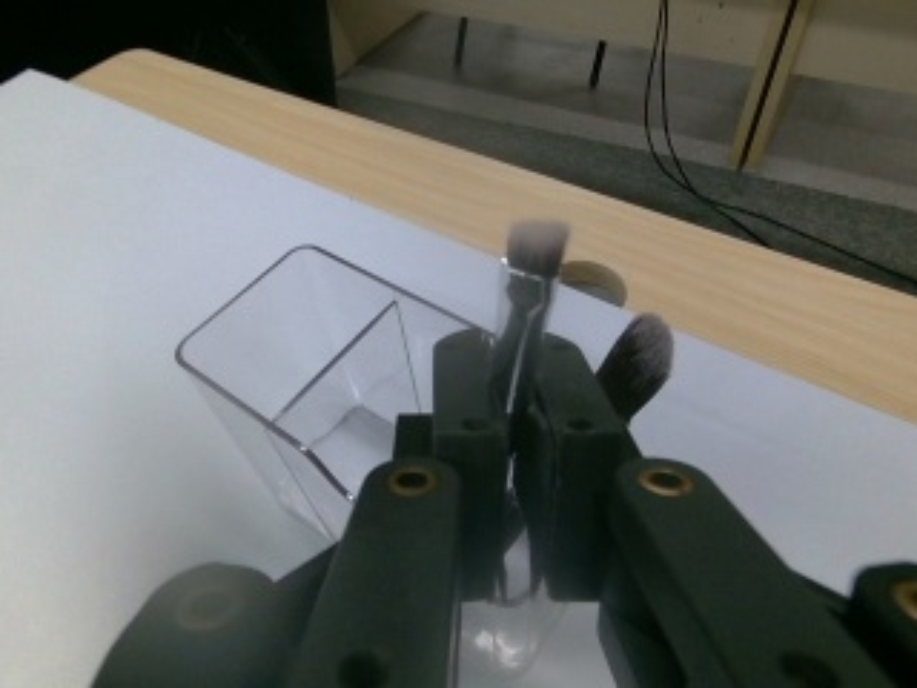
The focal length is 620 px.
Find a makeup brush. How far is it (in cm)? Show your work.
Pixel: (634, 371)
Edges: (617, 345), (661, 389)
Span in the image = √((661 - 617)² + (389 - 345)²) = 62 px
Physical span ≈ 1.4 cm
Depth = focal length · physical span / span in the image = 620 · 1.4 / 62 = 14.0 cm
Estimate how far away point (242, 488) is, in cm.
27.4
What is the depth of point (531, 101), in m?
1.677
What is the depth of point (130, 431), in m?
0.298
